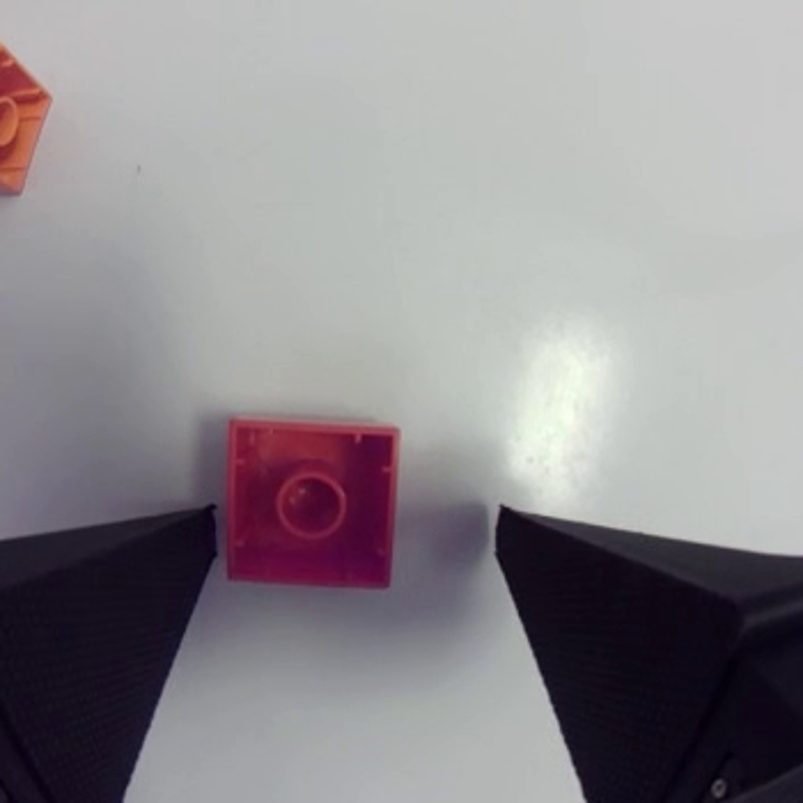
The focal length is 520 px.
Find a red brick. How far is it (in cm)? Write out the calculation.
Pixel: (310, 503)
Edges: (225, 498), (395, 507)
Span in the image = sqrt((395 - 225)^2 + (507 - 498)^2) = 170 px
True span ≈ 3.5 cm
Depth = focal length * true span / span in the image = 520 * 3.5 / 170 = 10.7 cm
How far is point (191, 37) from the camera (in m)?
0.116
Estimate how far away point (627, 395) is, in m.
0.123
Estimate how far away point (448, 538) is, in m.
0.121
